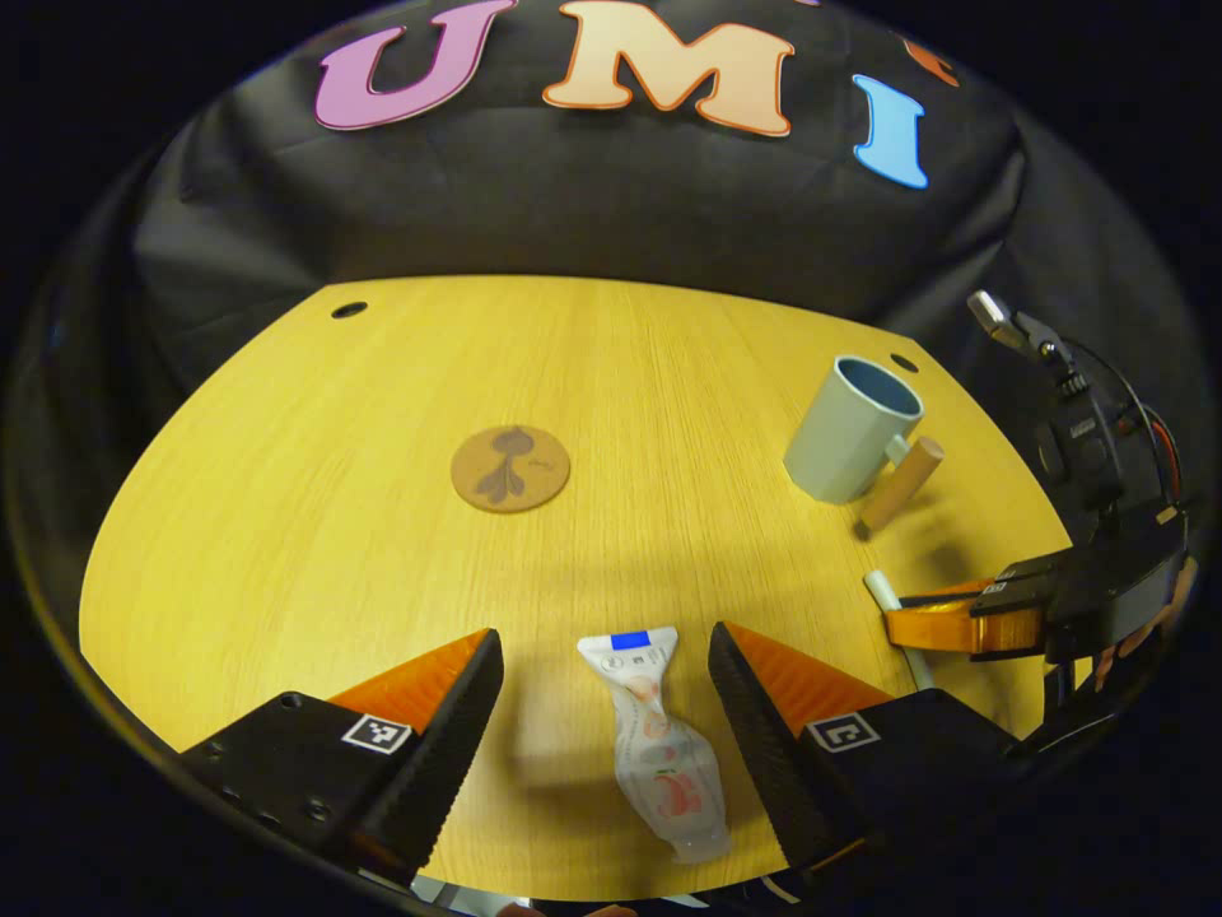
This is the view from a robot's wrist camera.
Q1. If someone said the white toothpaste tube is to the right of the pale blue cup in this photo, would they be right?
A1. no

Q2. Starting at the camera, which would the arm touch after the longer straight move, the white toothpaste tube or the pale blue cup?
A2. the pale blue cup

Q3. Mirror the photo across its vertical centre line. From the white toothpaste tube, which way is the wooden peg handle now, right or left?
A3. left

